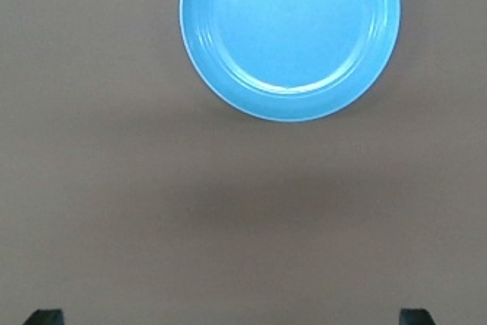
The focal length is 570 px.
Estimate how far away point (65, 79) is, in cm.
54.8
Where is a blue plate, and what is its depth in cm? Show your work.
Position in the image: (288, 10)
Endpoints: (179, 10), (401, 10)
Apparent size = 401 - 179 = 222 px
True size: about 20.0 cm
Distance = focal length * true size / apparent size = 570 * 20.0 / 222 = 51.4 cm
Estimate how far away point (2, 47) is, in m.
0.541
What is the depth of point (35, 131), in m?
0.559
